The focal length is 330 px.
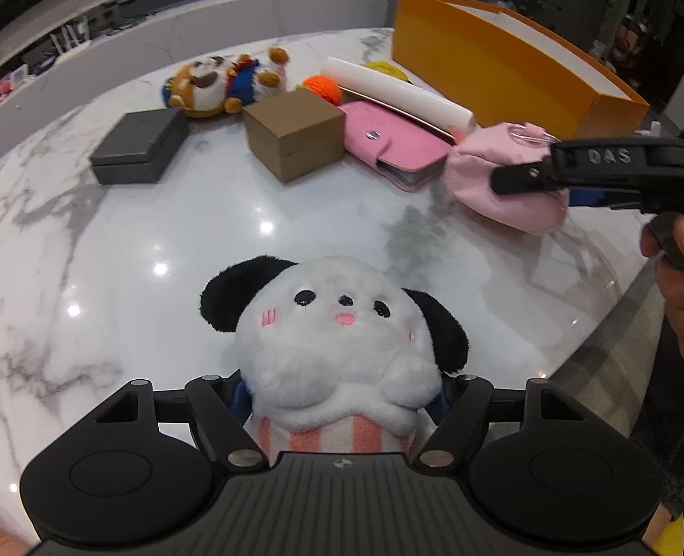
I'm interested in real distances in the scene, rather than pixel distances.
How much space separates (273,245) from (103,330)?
0.412ft

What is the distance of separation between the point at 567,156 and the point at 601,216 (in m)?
0.207

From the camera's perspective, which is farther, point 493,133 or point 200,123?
point 200,123

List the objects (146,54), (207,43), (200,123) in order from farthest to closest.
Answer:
(207,43) > (146,54) > (200,123)

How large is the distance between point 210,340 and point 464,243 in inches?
6.86

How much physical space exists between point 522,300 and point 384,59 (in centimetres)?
36.3

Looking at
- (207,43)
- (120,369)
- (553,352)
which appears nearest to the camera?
(120,369)

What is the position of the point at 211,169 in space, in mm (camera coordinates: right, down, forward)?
(-104, -87, 237)

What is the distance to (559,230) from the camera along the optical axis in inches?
9.19

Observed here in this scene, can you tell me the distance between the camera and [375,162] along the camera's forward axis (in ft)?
0.759

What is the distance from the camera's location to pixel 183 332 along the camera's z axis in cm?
17.0

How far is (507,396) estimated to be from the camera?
0.087 metres

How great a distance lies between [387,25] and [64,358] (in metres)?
1.719

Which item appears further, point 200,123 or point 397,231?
point 200,123

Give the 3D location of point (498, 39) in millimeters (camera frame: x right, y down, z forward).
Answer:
(147, -226, 221)

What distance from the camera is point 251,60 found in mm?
242

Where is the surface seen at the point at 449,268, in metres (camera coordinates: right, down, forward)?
(0.069, -0.006, 0.204)

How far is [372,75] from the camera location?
25.1cm

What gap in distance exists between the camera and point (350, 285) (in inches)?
4.91

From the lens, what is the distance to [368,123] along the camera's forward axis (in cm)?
24.6

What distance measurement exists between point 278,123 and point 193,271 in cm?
11.3

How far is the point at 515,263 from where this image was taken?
0.210m

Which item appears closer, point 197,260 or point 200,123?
point 197,260
